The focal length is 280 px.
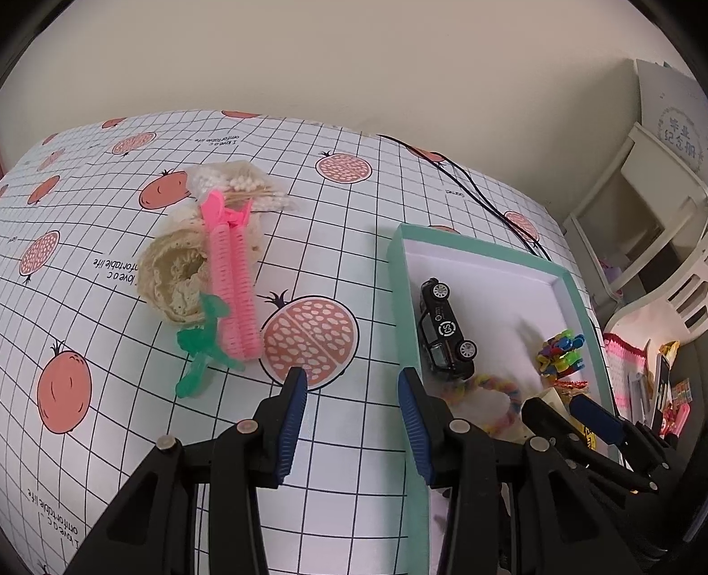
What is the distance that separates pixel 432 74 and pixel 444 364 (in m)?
0.385

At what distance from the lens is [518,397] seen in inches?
5.81

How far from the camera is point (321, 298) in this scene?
0.621 feet

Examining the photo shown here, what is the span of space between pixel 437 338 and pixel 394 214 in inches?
5.69

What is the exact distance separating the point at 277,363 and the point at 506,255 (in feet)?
0.746

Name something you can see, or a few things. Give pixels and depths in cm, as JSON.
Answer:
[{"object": "green clip", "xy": [203, 355], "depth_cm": 13.7}, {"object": "cream scrunchie", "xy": [176, 274], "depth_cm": 14.9}, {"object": "tray", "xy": [399, 274], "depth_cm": 19.4}, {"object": "cotton swab bag", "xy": [237, 184], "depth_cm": 18.1}, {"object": "pink hair roller", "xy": [230, 283], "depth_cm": 14.0}]

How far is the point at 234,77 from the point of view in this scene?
0.286m

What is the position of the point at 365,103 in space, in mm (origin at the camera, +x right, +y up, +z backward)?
(17, 272, -343)

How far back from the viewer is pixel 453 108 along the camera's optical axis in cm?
33.6

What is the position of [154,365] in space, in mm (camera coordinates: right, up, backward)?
(-123, -47, -132)

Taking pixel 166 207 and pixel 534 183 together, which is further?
pixel 534 183

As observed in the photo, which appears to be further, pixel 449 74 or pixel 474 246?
pixel 449 74

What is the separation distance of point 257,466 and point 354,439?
94 mm

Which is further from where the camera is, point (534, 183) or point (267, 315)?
point (534, 183)

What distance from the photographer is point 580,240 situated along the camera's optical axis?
14.77 inches

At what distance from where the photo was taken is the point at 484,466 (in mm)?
55

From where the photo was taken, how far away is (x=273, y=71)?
291mm

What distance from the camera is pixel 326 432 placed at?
140 millimetres
